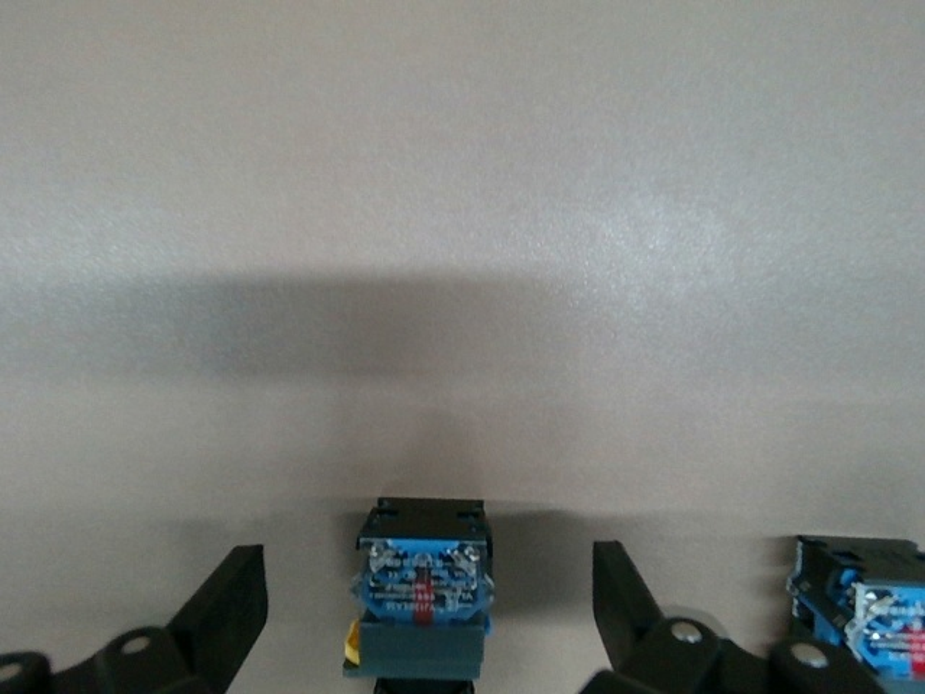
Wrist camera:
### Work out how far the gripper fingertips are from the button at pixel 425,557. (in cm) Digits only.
2.7

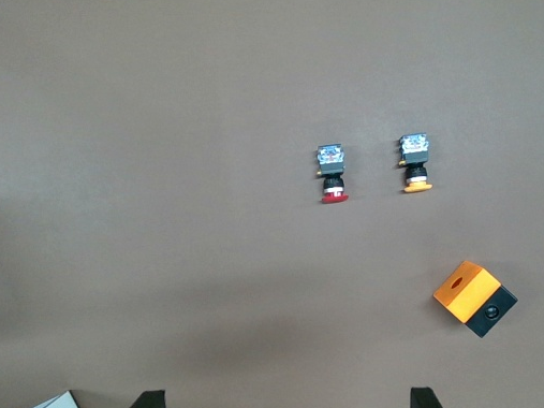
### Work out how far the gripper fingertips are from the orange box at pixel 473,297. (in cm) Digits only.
43.7

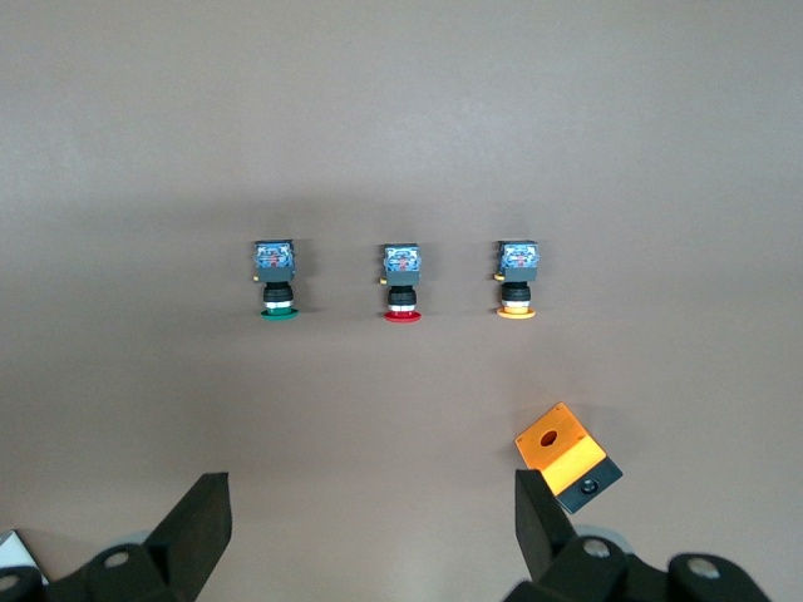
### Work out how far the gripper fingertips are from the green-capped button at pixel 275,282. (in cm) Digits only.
34.6

